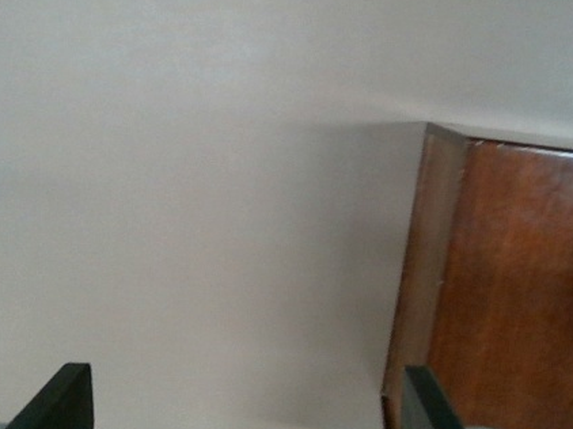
**Give me the range from the camera to point 513,166. (Unit: centimetres) Leave out the unit.**
38.6

**Point 322,205 or the box at 560,311: which one is nearer the camera?**
box at 560,311

**So how far away from us is point 513,372 in this picture? (Unit: centimetres) Leave out the unit.**
42.0

**Point 152,247 from the box at 560,311, distance? (Unit: centimetres) Leave out the unit.**
45.8

**what is distance of point 152,247 to the camera
(Unit: centimetres) Leave out the unit.**
66.2

